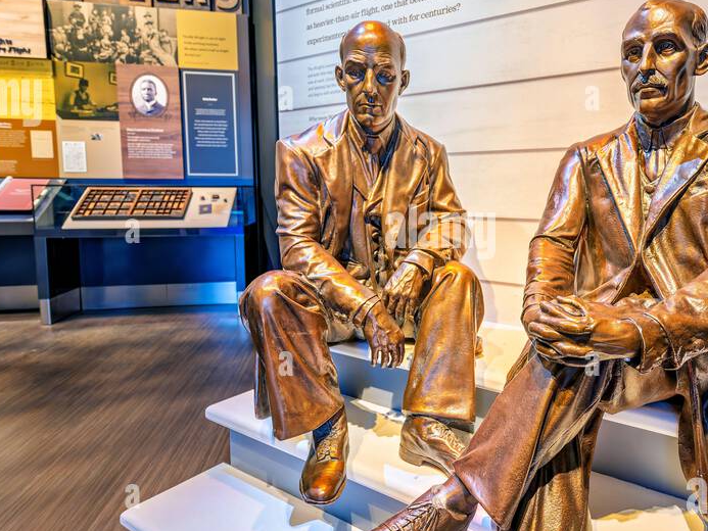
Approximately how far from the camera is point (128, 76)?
18.6 ft

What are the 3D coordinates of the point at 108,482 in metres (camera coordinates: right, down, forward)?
(-0.95, 0.88, 2.37)

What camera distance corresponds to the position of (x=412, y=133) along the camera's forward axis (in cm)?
213

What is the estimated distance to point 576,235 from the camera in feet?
4.63

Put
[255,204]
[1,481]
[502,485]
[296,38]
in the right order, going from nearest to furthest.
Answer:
1. [502,485]
2. [1,481]
3. [296,38]
4. [255,204]

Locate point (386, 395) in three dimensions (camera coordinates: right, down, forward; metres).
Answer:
(0.14, 0.49, 2.04)

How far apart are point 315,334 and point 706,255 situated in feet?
3.68

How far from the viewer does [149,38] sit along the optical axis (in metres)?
5.63

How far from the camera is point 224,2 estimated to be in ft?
18.6

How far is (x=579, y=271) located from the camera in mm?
1456

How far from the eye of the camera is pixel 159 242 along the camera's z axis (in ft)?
19.3

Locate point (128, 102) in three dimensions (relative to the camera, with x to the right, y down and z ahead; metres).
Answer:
(-2.08, -1.54, 5.70)

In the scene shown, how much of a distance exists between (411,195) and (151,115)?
14.3 feet

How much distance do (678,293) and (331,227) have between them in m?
1.33

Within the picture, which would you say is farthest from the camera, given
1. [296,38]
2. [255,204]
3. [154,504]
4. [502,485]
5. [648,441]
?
[255,204]

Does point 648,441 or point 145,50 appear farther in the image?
point 145,50

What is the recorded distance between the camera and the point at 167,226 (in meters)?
5.08

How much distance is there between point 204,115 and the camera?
5.73 meters

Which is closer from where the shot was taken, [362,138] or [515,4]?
[362,138]

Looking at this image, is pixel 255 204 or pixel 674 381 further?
pixel 255 204

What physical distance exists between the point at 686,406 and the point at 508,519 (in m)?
0.52

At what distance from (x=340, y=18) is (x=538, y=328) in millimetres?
3006

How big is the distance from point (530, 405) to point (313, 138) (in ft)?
4.62
